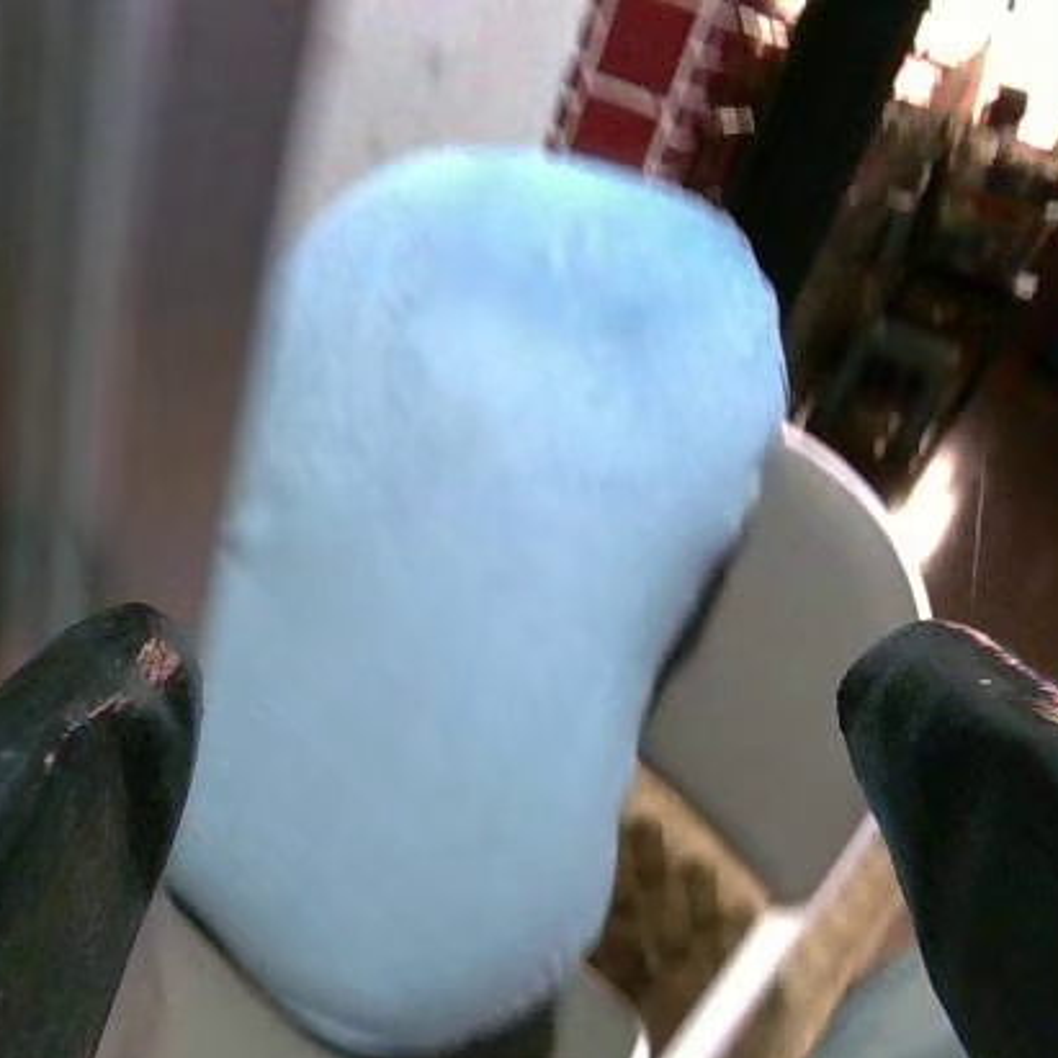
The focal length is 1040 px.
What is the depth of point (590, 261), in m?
0.50
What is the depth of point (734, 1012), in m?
0.52
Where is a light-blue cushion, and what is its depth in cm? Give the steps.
Position in the image: (487, 570)
Edges: (291, 1014), (595, 163)
Size in the image = √((595 - 291)² + (1014 - 163)²) = 904 px
Real size ≈ 47.4 cm
Distance from the camera = focal length · real size / size in the image = 1040 · 47.4 / 904 = 54.5 cm
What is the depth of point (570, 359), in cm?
50.0
